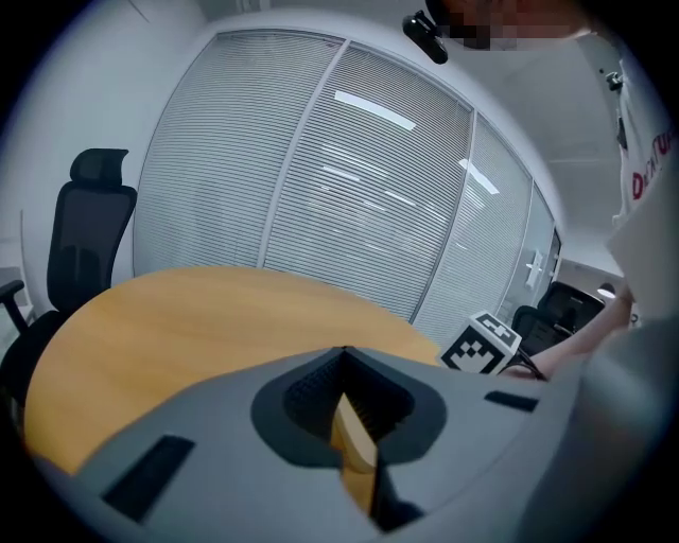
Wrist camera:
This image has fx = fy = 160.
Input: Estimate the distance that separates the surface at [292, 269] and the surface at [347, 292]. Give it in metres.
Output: 0.310 m
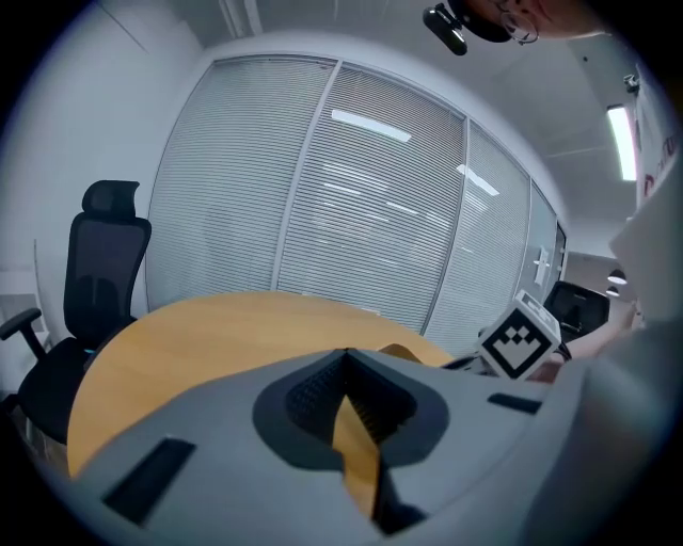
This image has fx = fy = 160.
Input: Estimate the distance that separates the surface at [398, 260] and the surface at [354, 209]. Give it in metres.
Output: 0.378 m
